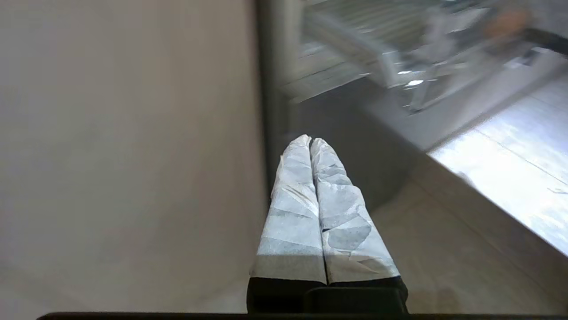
Tell me the distance from the viewpoint to the point at <210, 142>. I need it in millimetres.
580 millimetres.
which one closer to camera, the point at <159, 112> or the point at <222, 291>?
The point at <159, 112>.
How far is the point at <545, 118> away from the cabinet panel at <124, 146> (millimetres)?
2021 millimetres.
Where along the depth axis is the cabinet panel at <124, 146>, counting from the camera (millimetres)?
485 millimetres.
Determine whether the point at <237, 18> is positioned farther from the camera than the point at <180, 178>.
No.
Compute the depth of the point at <419, 171> in camera coordinates. I need it in millimetres.
1364 millimetres.
